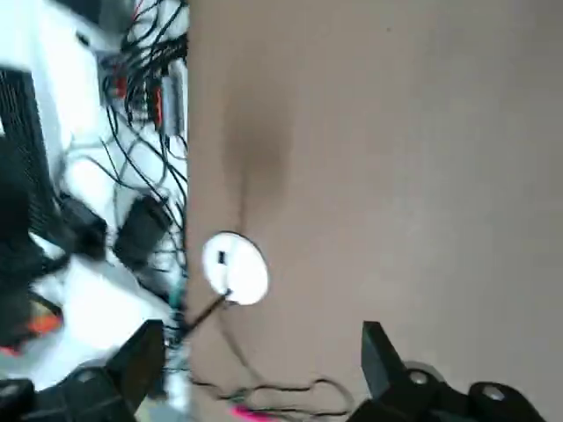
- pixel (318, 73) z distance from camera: 442 mm
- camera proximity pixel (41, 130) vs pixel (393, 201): pixel (393, 201)
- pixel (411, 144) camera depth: 415 mm
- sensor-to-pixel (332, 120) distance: 452 mm
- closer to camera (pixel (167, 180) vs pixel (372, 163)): pixel (372, 163)
